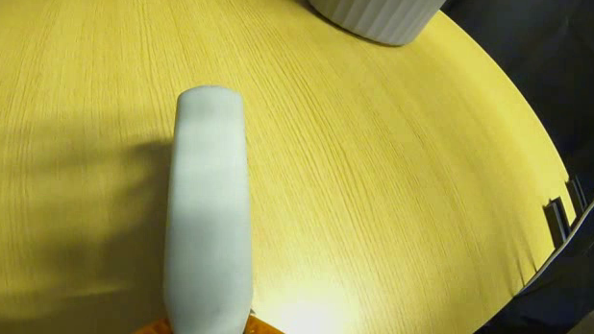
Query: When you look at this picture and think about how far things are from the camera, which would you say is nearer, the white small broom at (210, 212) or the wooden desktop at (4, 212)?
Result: white small broom
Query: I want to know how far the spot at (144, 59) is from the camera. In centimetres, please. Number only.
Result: 25.2
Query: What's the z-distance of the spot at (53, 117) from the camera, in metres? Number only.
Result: 0.194
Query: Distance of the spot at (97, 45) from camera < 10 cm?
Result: no
